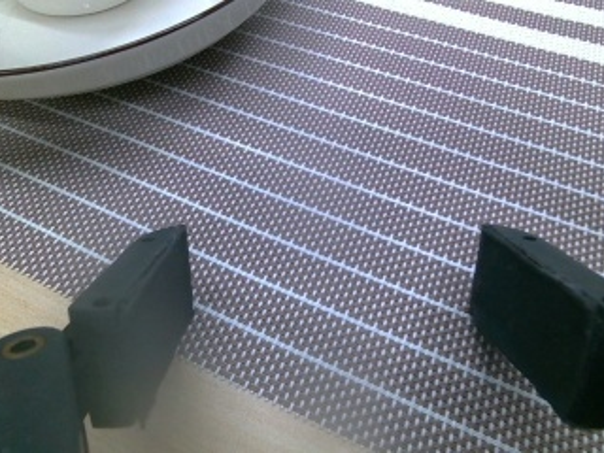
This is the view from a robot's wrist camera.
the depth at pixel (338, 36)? Approx. 159 millimetres.
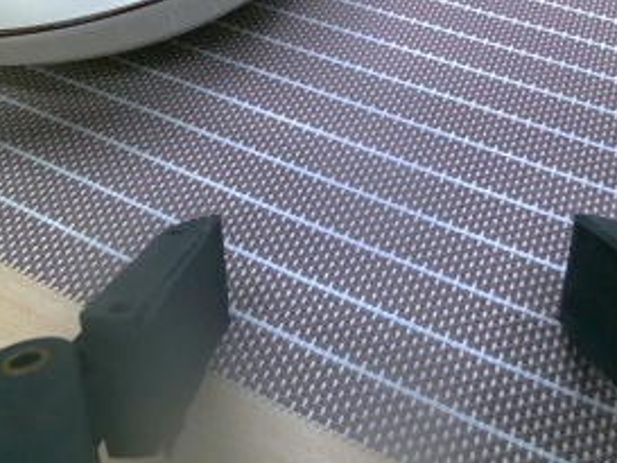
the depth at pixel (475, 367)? Approx. 98 millimetres.
